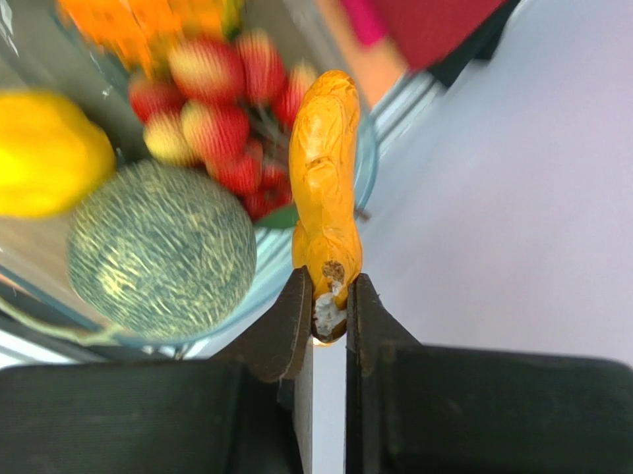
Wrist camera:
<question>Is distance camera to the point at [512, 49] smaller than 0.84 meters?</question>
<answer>Yes.</answer>
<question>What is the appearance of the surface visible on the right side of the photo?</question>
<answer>It is a plain, pale whitish-grey surface.</answer>
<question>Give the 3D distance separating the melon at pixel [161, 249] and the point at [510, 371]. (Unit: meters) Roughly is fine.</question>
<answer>Approximately 0.23 meters.</answer>
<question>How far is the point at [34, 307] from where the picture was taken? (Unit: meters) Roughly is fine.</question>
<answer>Approximately 0.36 meters.</answer>
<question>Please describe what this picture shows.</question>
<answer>A dark two-jawed gripper holds a wrinkled orange elongated object, with a clear container of colourful fruit-like items in the background beside a pale surface.</answer>
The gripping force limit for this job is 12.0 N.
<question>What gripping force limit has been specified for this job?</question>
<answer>12.0 N</answer>
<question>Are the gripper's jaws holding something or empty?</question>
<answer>Holding something</answer>
